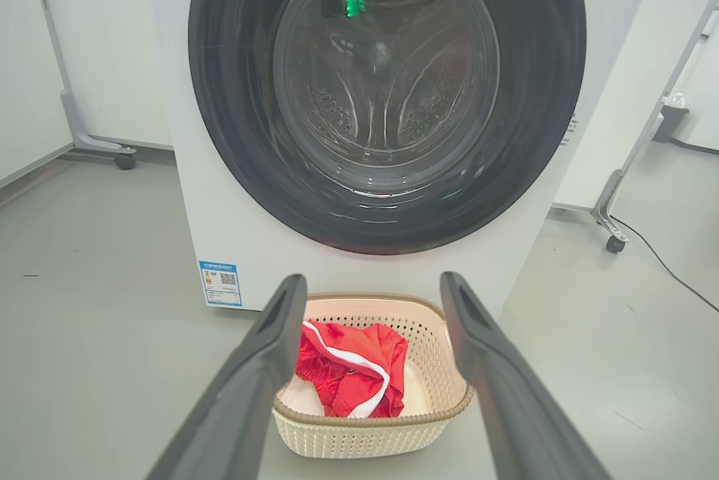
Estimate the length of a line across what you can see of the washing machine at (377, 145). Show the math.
True size ≈ 50.5 cm
Edge pixels: (173, 145), (574, 145)
Apparent size = 574 - 173 = 401 px
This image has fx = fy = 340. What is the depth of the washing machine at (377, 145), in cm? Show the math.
Distance = focal length · true size / apparent size = 340 · 50.5 / 401 = 42.8 cm
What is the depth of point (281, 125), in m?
0.420
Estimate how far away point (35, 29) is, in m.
0.779
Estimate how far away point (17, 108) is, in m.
0.781
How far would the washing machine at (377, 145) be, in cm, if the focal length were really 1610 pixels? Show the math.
Distance = focal length · true size / apparent size = 1610 · 50.5 / 401 = 202.8 cm
